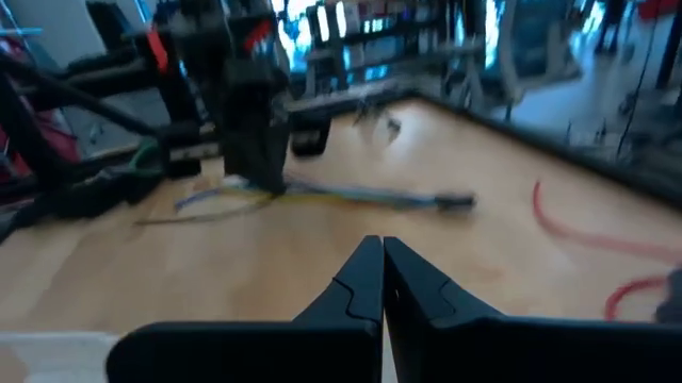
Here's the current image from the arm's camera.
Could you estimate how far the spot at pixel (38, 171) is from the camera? About 597 millimetres.
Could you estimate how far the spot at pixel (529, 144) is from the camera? About 505 millimetres.
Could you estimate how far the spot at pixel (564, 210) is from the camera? About 377 millimetres.
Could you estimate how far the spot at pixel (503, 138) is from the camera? About 559 millimetres.
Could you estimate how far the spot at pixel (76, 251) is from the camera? About 433 millimetres.
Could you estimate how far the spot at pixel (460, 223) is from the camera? About 387 millimetres.
